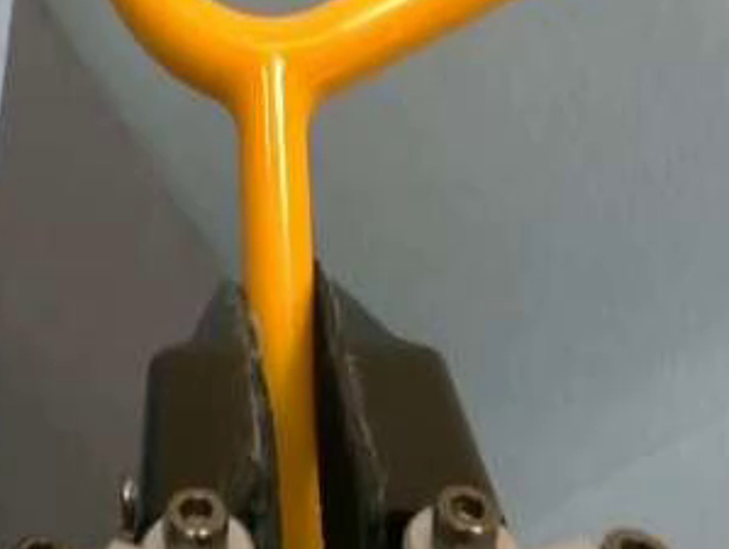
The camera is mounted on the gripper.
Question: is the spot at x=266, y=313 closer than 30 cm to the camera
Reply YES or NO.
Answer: YES.

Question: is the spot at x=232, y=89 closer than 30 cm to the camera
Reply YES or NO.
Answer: YES.

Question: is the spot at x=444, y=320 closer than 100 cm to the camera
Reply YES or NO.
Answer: YES.

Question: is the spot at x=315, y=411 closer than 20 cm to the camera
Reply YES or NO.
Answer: YES.

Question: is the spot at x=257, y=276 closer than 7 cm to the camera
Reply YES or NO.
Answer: NO.

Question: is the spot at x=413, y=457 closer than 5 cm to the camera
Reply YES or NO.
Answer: NO.

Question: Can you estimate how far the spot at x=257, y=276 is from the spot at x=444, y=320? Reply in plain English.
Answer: Close to 44.4 cm.

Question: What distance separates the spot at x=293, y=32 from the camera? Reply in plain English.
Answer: About 13.7 cm from the camera.

